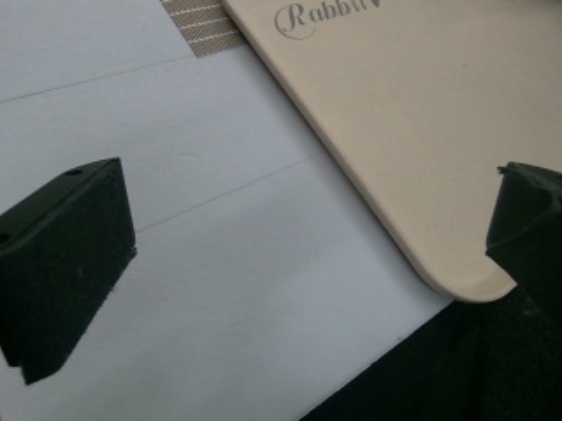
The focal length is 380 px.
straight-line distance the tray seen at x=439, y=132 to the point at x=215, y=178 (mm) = 150
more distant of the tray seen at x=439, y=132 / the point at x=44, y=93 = tray seen at x=439, y=132
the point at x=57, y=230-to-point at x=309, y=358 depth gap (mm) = 102
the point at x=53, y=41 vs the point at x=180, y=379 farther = point at x=53, y=41
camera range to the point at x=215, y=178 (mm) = 197
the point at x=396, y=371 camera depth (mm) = 185
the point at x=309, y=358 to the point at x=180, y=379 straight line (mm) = 56
